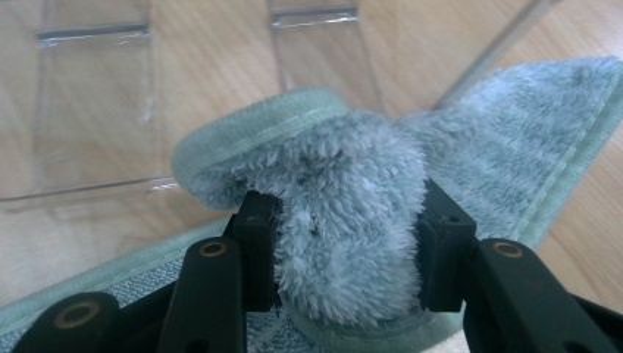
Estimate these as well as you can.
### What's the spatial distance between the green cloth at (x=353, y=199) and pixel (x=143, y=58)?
Around 0.121 m.

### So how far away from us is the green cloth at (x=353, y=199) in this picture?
Around 0.082 m.

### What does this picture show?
A black two-fingered gripper pinches a fluffy grey-green cloth above a light wood-grain surface, with clear plastic items nearby.

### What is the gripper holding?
A fluffy grey-green cloth

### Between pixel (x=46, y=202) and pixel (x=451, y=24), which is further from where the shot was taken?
Pixel (x=451, y=24).

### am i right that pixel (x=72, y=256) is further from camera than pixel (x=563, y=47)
No.

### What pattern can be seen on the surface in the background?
It has a light brown wood-grain pattern.

